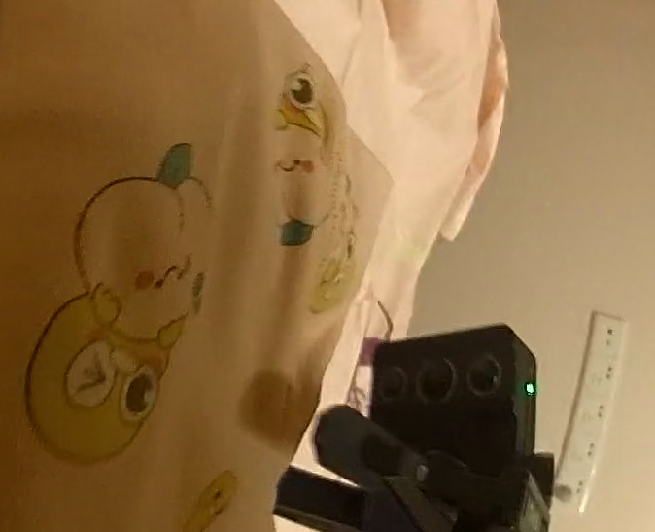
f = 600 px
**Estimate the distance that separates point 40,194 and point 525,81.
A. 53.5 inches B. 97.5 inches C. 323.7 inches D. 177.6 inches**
A

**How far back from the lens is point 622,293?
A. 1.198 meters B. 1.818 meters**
A

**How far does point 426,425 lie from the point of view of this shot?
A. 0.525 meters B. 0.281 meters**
B

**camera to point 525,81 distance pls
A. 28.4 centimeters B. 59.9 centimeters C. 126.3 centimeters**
C

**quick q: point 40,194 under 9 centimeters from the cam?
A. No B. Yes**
B

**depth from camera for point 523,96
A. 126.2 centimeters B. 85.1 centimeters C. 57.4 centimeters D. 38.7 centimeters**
A

